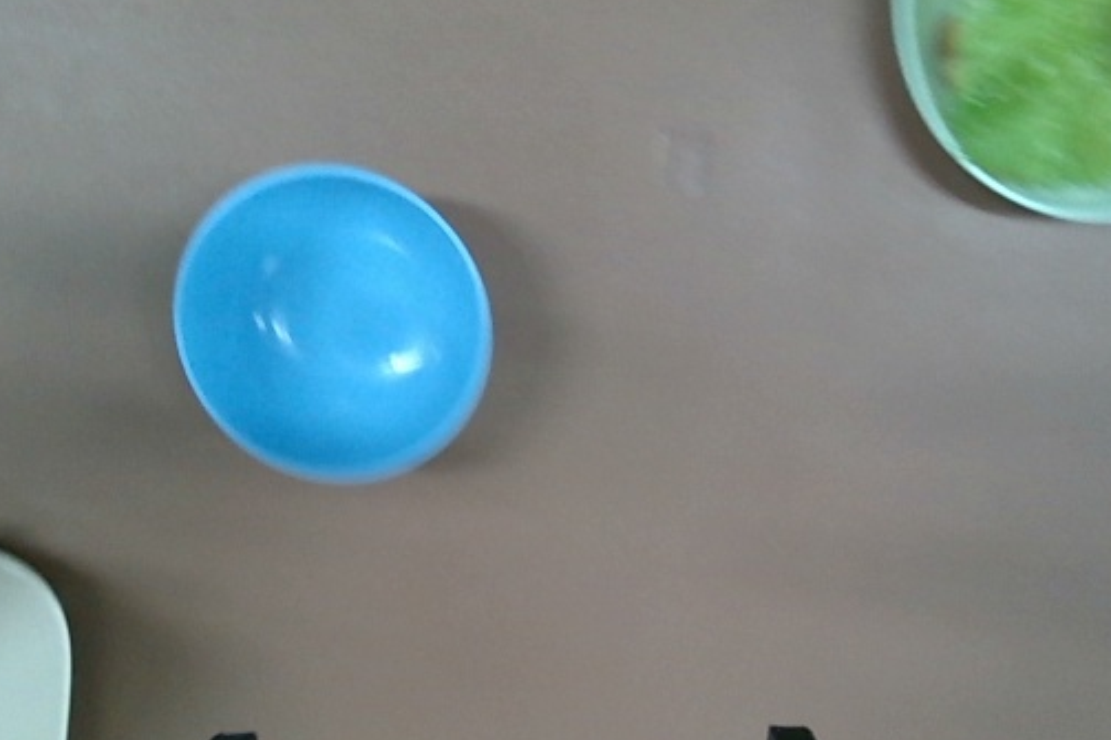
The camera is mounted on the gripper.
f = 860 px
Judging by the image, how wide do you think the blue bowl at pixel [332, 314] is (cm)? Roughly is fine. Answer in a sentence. The real-world width of the blue bowl at pixel [332, 314] is close to 14 centimetres.
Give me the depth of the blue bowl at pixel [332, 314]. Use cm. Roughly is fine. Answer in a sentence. Relative to the camera, the blue bowl at pixel [332, 314] sits at a depth of 41 centimetres.
